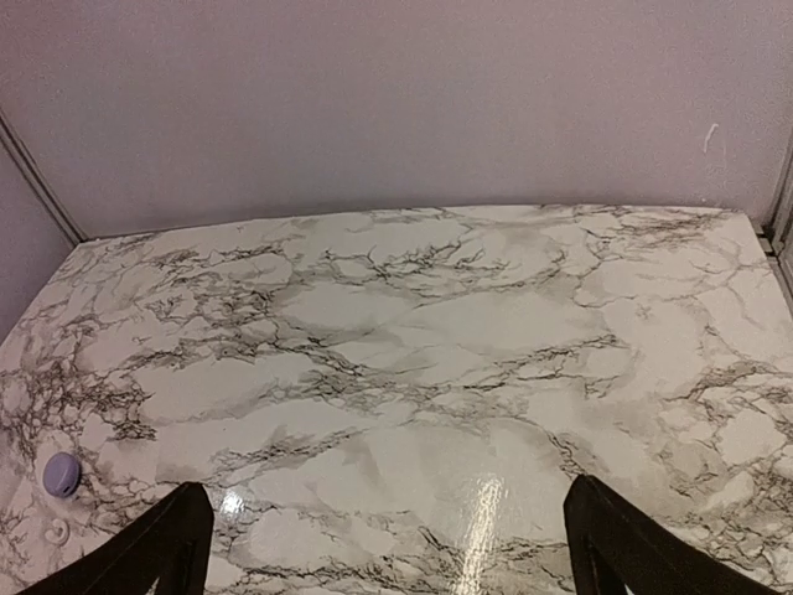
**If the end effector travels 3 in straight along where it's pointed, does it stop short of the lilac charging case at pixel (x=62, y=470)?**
Yep.

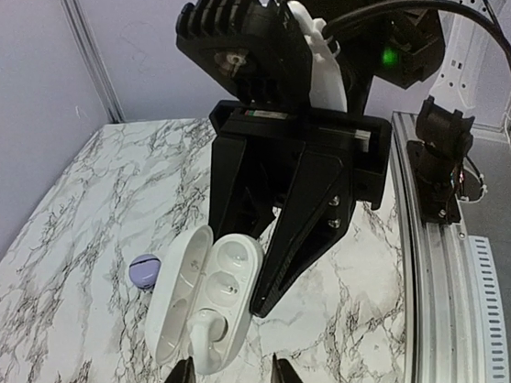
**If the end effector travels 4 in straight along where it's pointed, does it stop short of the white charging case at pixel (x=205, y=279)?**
Nope.

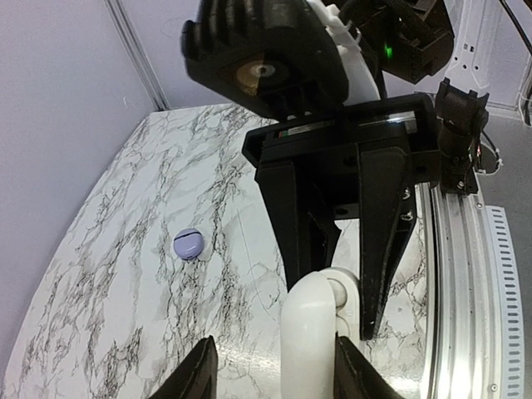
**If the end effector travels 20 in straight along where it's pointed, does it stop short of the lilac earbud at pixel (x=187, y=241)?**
Nope.

